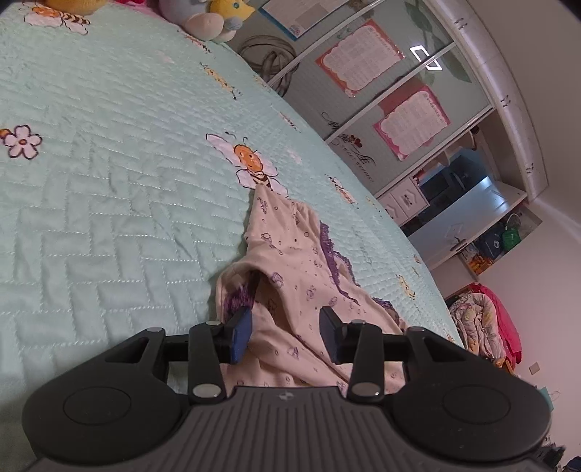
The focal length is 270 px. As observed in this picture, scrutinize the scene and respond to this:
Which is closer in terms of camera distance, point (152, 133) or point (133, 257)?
point (133, 257)

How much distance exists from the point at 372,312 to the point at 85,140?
401 mm

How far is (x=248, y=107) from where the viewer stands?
1.844ft

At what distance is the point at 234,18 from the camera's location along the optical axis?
730mm

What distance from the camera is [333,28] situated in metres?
1.606

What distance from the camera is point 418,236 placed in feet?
10.621

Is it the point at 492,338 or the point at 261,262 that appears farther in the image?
the point at 492,338

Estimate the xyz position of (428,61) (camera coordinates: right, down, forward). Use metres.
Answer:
(1.195, -1.540, 1.642)

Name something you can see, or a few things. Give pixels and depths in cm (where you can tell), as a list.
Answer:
- garment (290,261): 23.4 cm
- mint quilt (108,174): 15.5 cm
- plush toys (210,18)

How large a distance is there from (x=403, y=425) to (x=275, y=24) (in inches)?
93.56

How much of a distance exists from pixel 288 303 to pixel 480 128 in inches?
117.59

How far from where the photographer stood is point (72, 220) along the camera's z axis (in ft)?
0.388

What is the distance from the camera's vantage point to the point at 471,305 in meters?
1.595

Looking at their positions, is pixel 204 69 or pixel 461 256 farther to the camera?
pixel 461 256

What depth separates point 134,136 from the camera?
199mm

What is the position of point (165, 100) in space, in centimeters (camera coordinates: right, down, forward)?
(-15.4, -18.5, 28.3)

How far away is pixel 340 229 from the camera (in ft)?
1.715

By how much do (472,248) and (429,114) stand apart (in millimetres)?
1617
